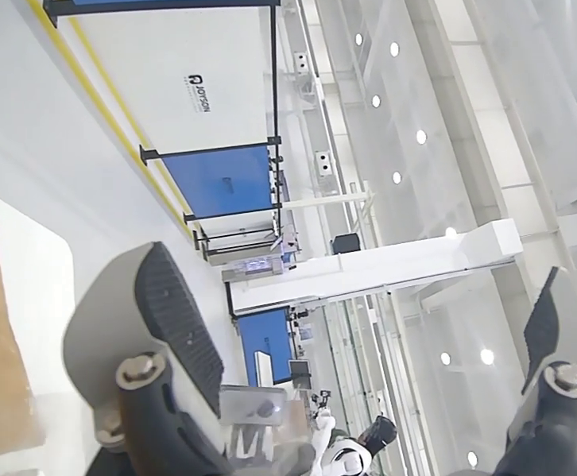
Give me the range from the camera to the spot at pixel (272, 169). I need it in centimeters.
Depth: 369.0 centimeters.
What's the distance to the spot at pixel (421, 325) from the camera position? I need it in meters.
I'd say 8.610 meters.
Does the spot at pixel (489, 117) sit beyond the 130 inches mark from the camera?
yes
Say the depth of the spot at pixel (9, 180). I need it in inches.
It's 63.6 inches away.
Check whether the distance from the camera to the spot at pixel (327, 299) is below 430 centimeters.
no
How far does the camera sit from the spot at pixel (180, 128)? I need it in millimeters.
Depth: 3012 millimeters.
